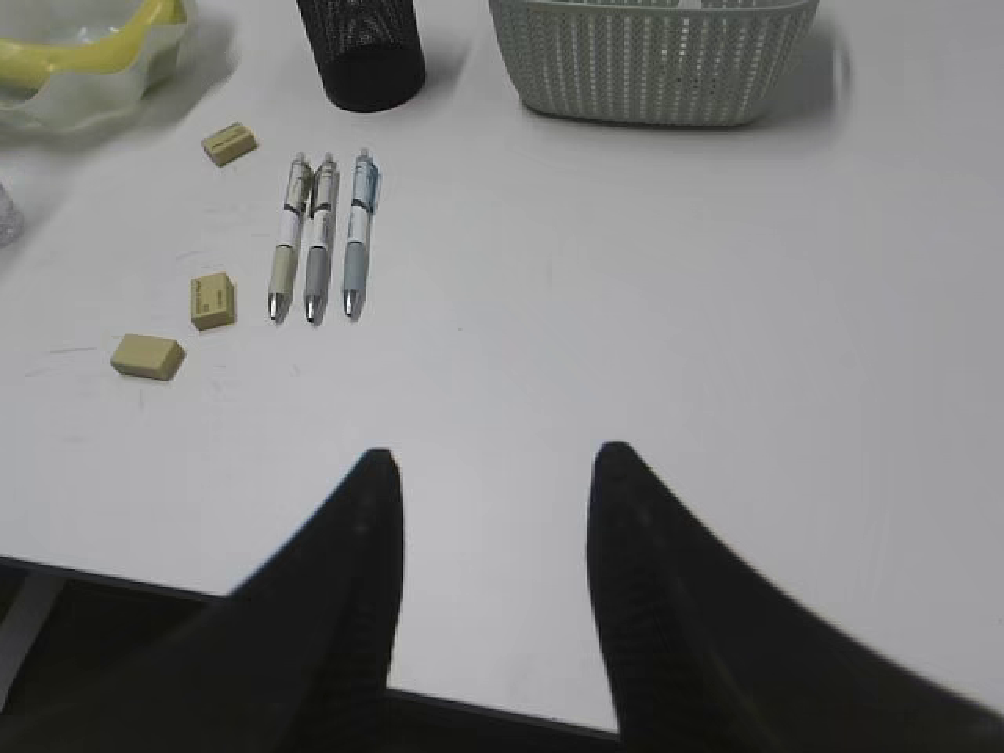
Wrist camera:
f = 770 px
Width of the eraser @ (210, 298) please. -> 0.023 m.
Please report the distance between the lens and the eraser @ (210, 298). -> 0.438 m.
